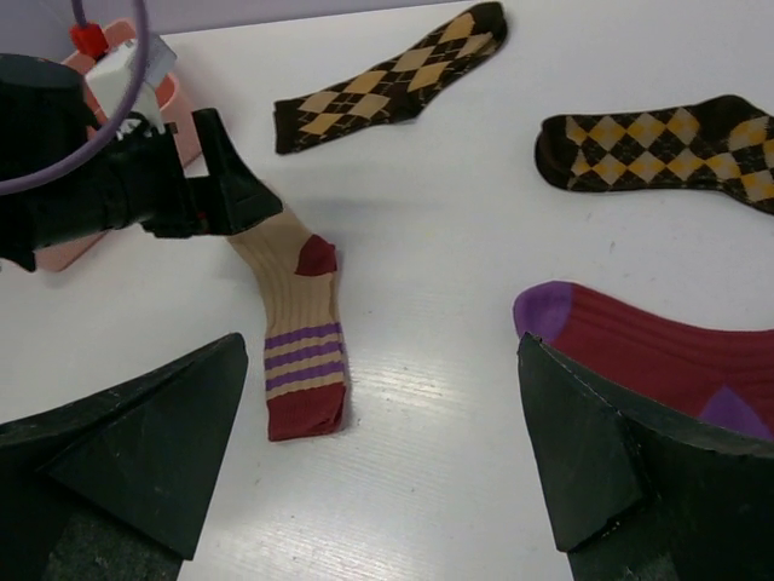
### How far sideways must you move the gripper to be aligned with the crimson sock seen at (714, 375)?
Right: 23.9 cm

